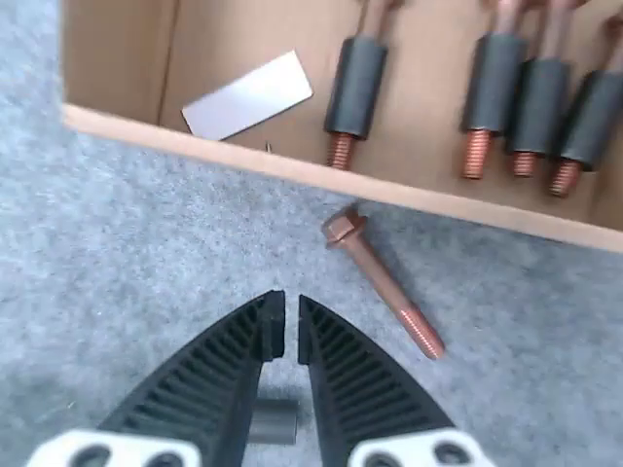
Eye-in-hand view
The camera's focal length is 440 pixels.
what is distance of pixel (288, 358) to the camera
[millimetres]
192 millimetres.
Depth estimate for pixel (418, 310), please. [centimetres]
18.3 centimetres.
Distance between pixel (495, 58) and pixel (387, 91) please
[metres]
0.041 metres.
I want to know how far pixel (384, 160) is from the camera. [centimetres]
18.1 centimetres.
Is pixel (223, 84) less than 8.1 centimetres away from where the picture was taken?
No.
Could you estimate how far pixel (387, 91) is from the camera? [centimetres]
17.7 centimetres.
